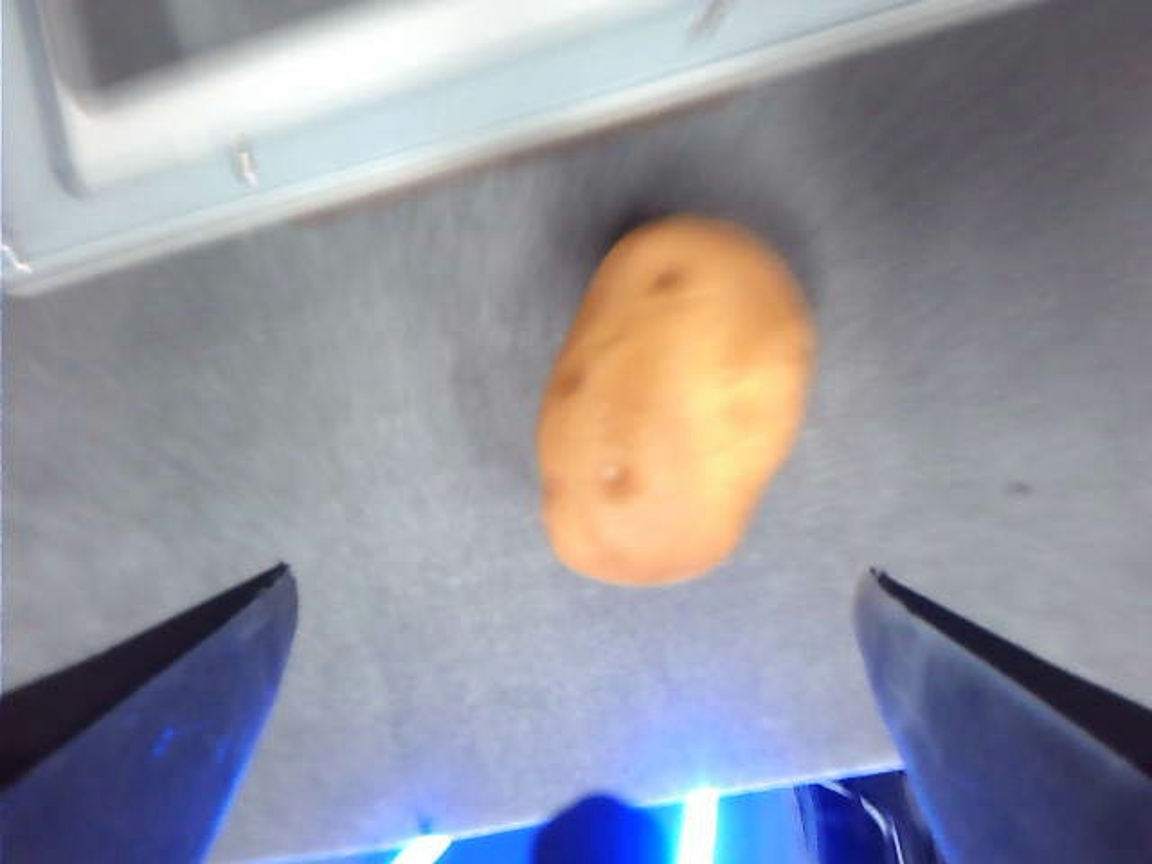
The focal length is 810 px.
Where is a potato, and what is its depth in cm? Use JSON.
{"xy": [679, 398], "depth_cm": 19.1}
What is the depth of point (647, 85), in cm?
20.5
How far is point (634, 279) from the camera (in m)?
0.197
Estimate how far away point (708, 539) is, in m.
0.197
